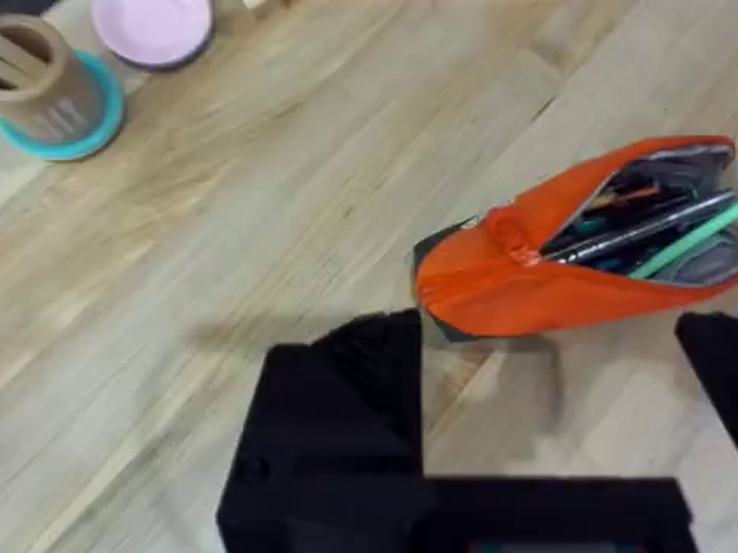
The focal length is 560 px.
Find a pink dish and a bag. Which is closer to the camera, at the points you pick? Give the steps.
Pink dish: at (156, 31), depth ≈ 40.2 cm
Bag: at (497, 292), depth ≈ 33.2 cm
Compare the depths: 33.2 < 40.2
Closer: bag
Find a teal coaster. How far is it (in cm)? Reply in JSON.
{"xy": [56, 152], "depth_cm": 37.3}
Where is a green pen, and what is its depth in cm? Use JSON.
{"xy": [726, 217], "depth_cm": 38.6}
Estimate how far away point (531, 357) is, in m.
0.406
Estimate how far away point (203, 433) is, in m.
0.368
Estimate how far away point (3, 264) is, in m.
0.370
